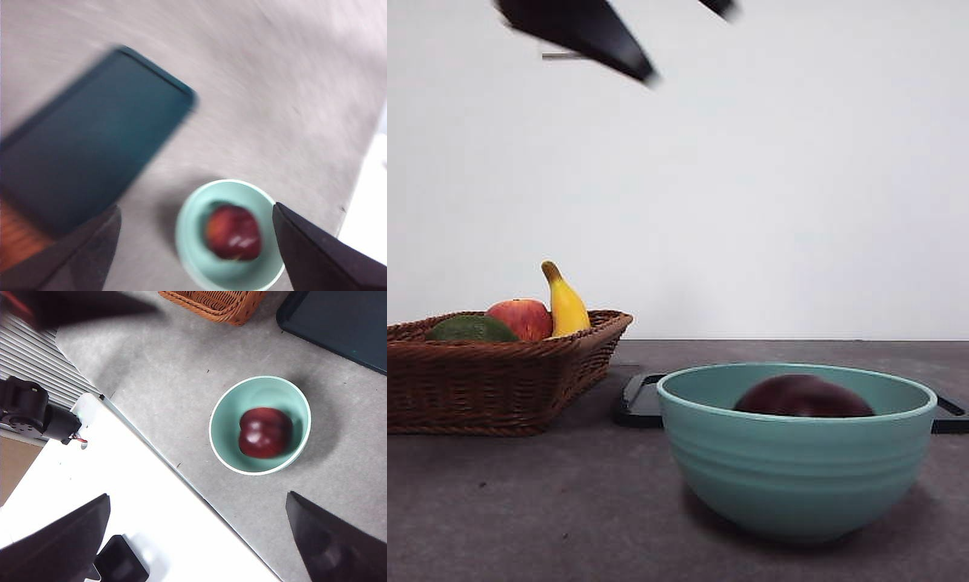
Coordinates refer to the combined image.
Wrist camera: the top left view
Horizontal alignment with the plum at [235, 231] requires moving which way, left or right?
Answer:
right
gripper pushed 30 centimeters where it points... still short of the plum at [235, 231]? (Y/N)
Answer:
N.
